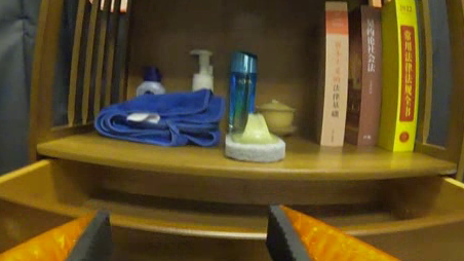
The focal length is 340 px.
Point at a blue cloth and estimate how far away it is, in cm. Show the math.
Position in the image: (189, 112)
Endpoints: (97, 118), (222, 118)
Size in the image = 222 - 97 = 125 px
Real size ≈ 19.6 cm
Depth = focal length · real size / size in the image = 340 · 19.6 / 125 = 53.3 cm
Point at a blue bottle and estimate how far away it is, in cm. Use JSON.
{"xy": [243, 61], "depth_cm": 67.3}
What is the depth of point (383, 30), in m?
0.516
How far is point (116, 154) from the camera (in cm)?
41.2
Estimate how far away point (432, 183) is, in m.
0.345
